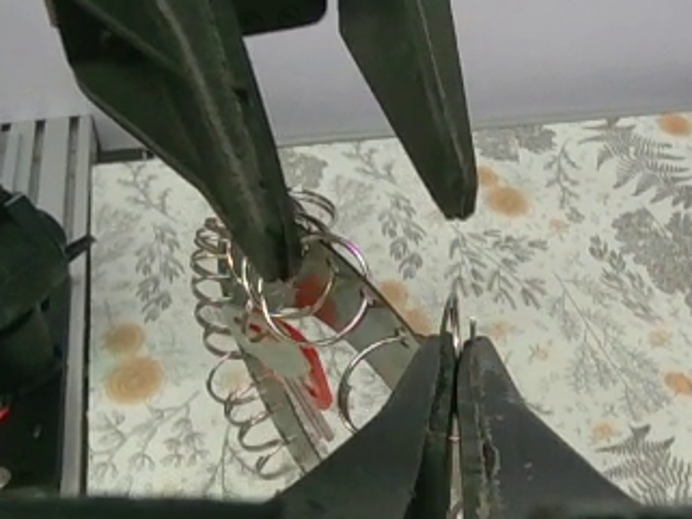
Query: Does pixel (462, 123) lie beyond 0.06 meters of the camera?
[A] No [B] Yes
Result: [B]
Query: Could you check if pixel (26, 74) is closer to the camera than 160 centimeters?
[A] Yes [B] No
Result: [A]
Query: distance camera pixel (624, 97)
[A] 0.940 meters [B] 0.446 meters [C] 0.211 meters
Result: [A]
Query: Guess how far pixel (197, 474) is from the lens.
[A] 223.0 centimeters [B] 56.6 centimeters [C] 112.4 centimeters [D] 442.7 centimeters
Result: [B]
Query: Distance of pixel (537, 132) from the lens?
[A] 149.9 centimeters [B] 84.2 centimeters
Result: [B]
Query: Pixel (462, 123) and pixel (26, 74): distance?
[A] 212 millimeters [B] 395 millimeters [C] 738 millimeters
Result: [C]
